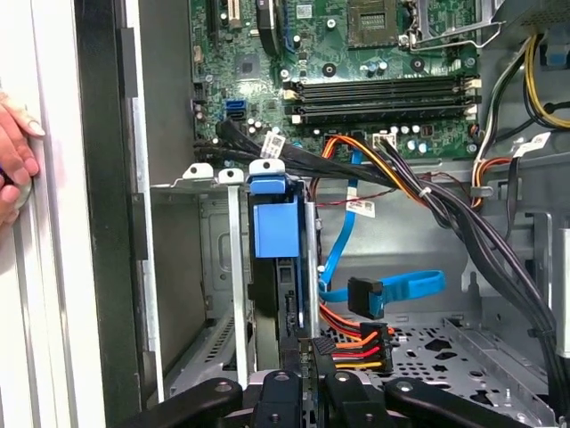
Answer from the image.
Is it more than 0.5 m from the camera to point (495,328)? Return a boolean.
False
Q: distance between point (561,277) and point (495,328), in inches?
5.8 in.
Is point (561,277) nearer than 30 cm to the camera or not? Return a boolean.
True
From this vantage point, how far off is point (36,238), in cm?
35.0 cm.
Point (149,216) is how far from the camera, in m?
0.167 m.
